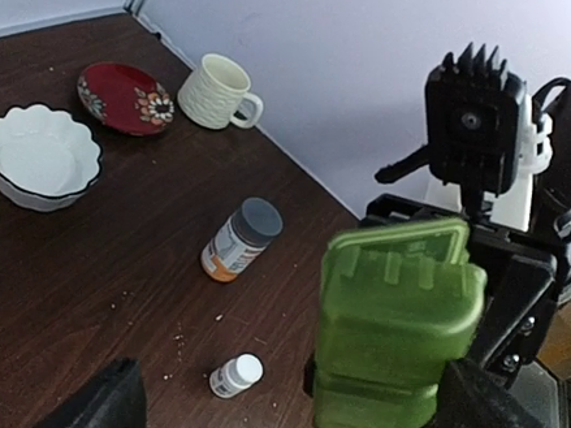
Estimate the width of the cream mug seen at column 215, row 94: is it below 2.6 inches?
no
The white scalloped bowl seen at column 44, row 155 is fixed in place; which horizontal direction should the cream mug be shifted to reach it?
left
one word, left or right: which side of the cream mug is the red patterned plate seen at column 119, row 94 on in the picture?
left
